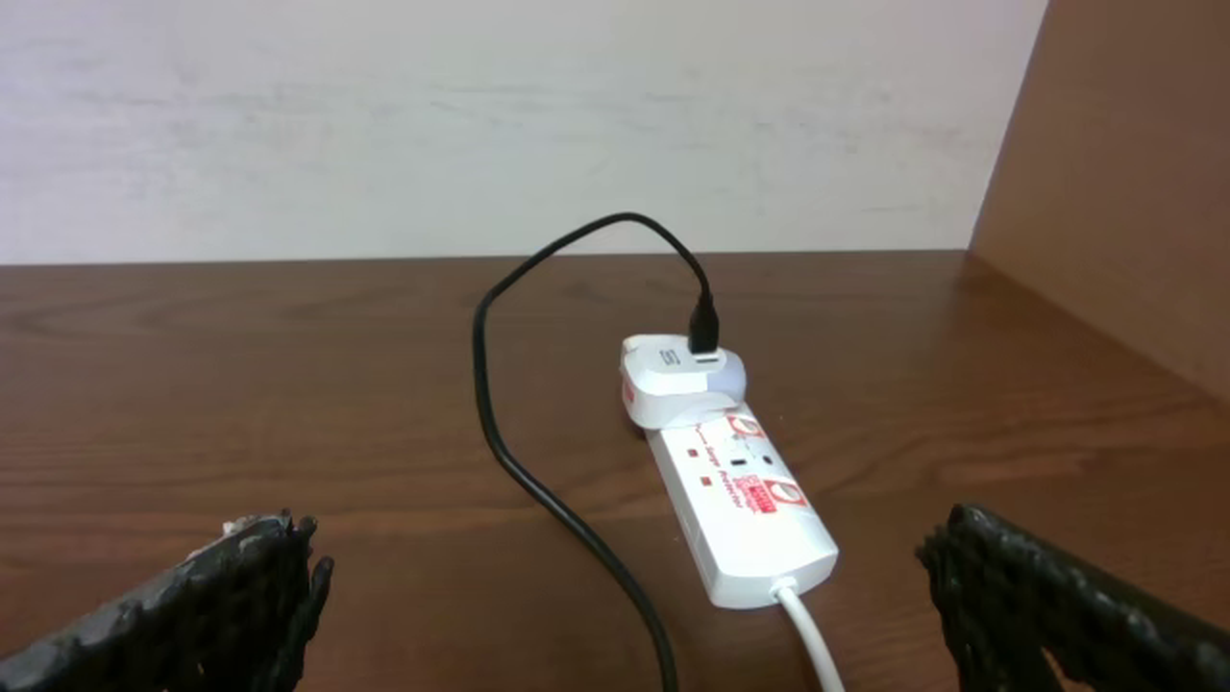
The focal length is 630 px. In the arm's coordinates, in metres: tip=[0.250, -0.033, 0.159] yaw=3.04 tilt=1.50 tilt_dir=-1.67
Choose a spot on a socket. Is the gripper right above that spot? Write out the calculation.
Socket: at (740, 491)
Going straight down, the gripper lands: below the image
Gap right in the image ~ 0.071 m
Gap up in the image ~ 0.176 m
Image right, in the arm's axes = (cos(yaw), sin(yaw)) = (cos(3.04), sin(3.04)) = (-0.995, 0.101)
Image up, in the arm's axes = (-sin(yaw), cos(yaw)) = (-0.101, -0.995)
Move = gap right * image right + gap up * image up = 0.071 * (-0.995, 0.101) + 0.176 * (-0.101, -0.995) = (-0.088, -0.168) m
Target = tip + move = (0.250, -0.033) + (-0.088, -0.168) = (0.162, -0.201) m
Distance to move = sqrt((-0.088)**2 + (-0.168)**2) = 0.190 m
Lined up (within 0.02 m)? 0.190 >= 0.02, so no
